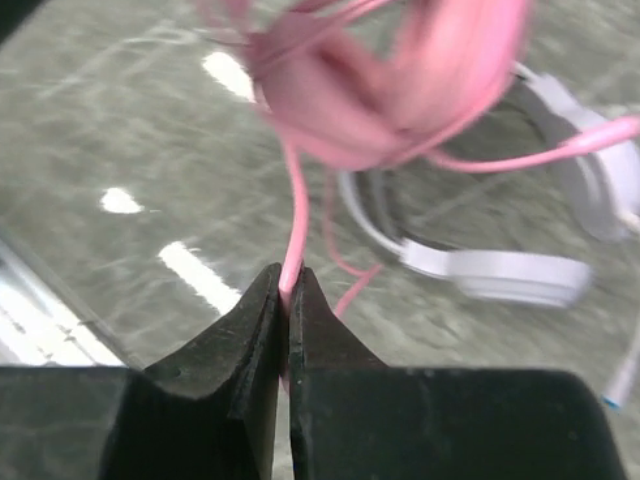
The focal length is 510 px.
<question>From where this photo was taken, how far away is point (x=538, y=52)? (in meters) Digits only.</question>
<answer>0.439</answer>
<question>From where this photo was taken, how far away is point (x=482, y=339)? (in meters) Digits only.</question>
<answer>0.434</answer>
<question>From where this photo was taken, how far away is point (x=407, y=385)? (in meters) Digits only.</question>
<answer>0.034</answer>
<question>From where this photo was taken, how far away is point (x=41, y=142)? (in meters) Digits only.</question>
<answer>0.489</answer>
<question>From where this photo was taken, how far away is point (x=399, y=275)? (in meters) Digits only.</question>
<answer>0.444</answer>
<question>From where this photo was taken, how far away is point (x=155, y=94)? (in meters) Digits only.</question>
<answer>0.477</answer>
